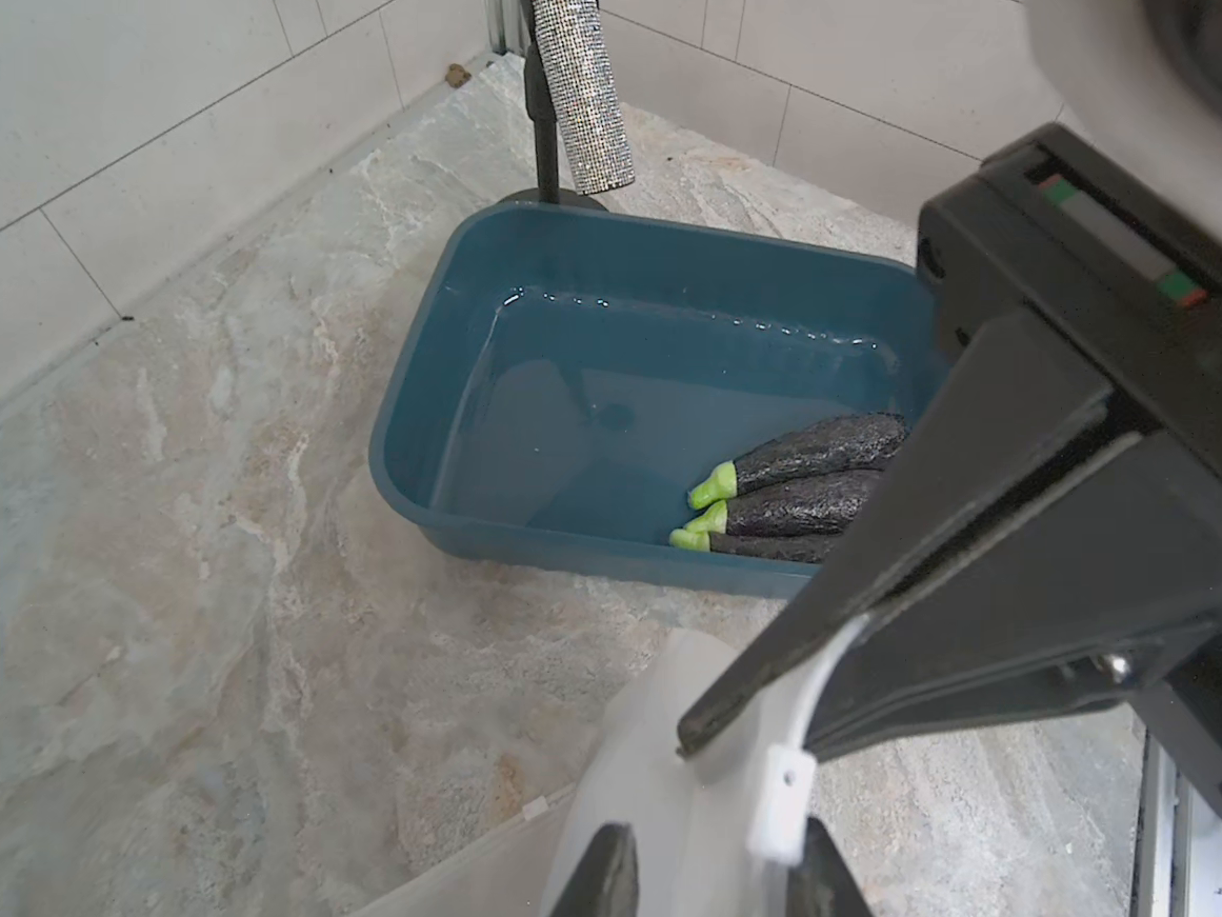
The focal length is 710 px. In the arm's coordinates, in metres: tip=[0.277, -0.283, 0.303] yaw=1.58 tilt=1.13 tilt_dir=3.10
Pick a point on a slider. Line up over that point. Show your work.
Slider: at (778, 780)
Going straight down, the gripper lands at: (716, 840)
Error right in the image ≈ 0.007 m
Error up in the image ≈ 0.005 m
Image right, in the arm's axes = (cos(yaw), sin(yaw)) = (cos(1.58), sin(1.58)) = (-0.009, 1.000)
Image up, in the arm's axes = (-sin(yaw), cos(yaw)) = (-1.000, -0.009)
Move = error right × image right + error up × image up = 0.007 × (-0.009, 1.000) + 0.005 × (-1.000, -0.009) = (-0.005, 0.007) m
Goal = tip + move = (0.277, -0.283) + (-0.005, 0.007) = (0.272, -0.276) m
Distance to move = √((-0.005)² + 0.007²) = 0.009 m
Lined up before moving (within 0.02 m)? 0.009 < 0.02, so yes
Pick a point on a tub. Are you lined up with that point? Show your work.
Tub: at (436, 391)
Going straight down, the gripper lands at: (716, 840)
Error right in the image ≈ -0.148 m
Error up in the image ≈ 0.276 m
Image right, in the arm's axes = (cos(yaw), sin(yaw)) = (cos(1.58), sin(1.58)) = (-0.009, 1.000)
Image up, in the arm's axes = (-sin(yaw), cos(yaw)) = (-1.000, -0.009)
Move = error right × image right + error up × image up = -0.148 × (-0.009, 1.000) + 0.276 × (-1.000, -0.009) = (-0.275, -0.150) m
Goal = tip + move = (0.277, -0.283) + (-0.275, -0.150) = (0.002, -0.433) m
Distance to move = √((-0.275)² + (-0.150)²) = 0.313 m
Lined up (within 0.02 m)? 0.313 ≥ 0.02, so no
